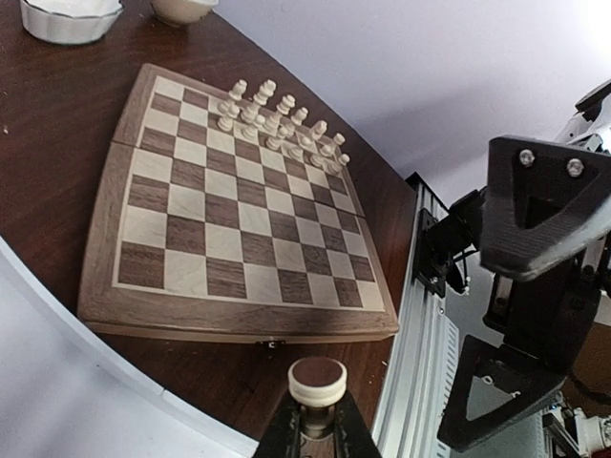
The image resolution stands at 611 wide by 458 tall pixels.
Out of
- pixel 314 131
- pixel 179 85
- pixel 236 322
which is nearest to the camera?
pixel 236 322

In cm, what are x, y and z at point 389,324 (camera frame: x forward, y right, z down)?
(30.9, 7.5, 8.7)

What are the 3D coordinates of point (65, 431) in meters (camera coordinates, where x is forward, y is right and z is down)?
(0.117, -0.137, 0.106)

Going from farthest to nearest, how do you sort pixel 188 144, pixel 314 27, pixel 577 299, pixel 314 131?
pixel 314 27, pixel 314 131, pixel 188 144, pixel 577 299

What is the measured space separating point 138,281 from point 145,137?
130 mm

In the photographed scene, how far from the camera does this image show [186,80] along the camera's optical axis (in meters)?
0.313

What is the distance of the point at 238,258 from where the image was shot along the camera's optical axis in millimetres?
238

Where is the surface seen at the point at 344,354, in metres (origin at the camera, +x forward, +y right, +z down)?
(0.285, 0.028, 0.108)

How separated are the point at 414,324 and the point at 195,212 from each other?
0.957ft

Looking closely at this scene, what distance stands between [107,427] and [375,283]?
27.4cm

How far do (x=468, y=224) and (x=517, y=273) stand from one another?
40.2 cm

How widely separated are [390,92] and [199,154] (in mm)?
474

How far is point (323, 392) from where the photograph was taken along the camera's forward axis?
78 mm

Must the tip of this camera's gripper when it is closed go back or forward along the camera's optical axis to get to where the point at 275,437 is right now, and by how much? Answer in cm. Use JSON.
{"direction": "back", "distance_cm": 2.7}

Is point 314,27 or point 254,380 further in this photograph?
point 314,27

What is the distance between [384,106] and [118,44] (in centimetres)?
50.2

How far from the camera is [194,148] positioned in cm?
26.8

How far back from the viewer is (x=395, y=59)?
1.818 feet

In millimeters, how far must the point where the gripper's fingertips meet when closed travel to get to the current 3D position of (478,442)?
82

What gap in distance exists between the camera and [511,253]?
7.5 centimetres

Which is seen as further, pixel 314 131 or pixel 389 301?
pixel 314 131

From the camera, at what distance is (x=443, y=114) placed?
58.7cm

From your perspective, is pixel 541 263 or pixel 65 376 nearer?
pixel 541 263

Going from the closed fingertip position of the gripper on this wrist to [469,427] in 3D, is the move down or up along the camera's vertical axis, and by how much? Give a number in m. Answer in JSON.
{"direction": "down", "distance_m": 0.032}

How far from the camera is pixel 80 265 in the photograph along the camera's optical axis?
0.176 m

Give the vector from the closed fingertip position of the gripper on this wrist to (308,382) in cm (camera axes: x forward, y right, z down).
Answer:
(-1.3, -0.3, -1.5)

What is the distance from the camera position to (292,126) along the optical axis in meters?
0.370
